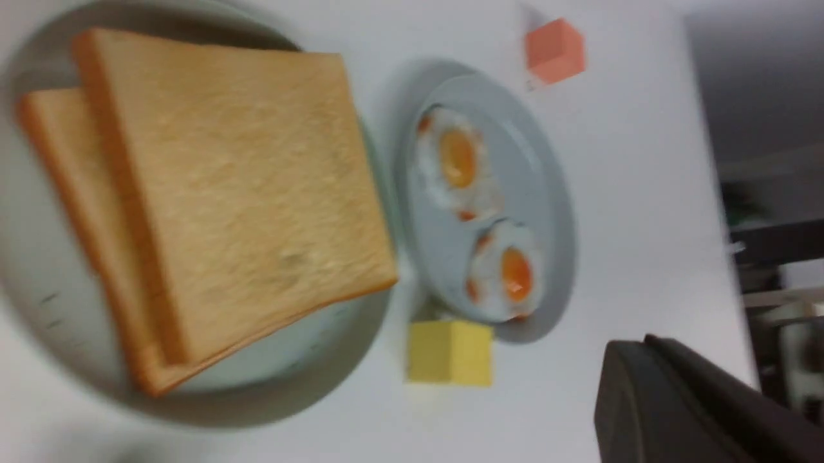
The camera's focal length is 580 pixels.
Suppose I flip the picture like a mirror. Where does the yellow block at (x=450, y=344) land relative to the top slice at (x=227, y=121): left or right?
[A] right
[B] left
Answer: B
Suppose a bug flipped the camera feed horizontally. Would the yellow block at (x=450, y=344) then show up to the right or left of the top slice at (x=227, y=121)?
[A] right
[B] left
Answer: B
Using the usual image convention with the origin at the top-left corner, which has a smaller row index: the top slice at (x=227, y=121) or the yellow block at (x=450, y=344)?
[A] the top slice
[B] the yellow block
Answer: A
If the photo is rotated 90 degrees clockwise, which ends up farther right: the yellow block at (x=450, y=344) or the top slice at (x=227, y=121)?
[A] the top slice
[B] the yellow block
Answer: A
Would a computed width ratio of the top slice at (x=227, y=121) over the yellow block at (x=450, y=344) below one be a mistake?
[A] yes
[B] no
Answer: A
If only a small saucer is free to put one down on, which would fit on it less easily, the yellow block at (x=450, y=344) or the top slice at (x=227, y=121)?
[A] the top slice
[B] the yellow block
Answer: A
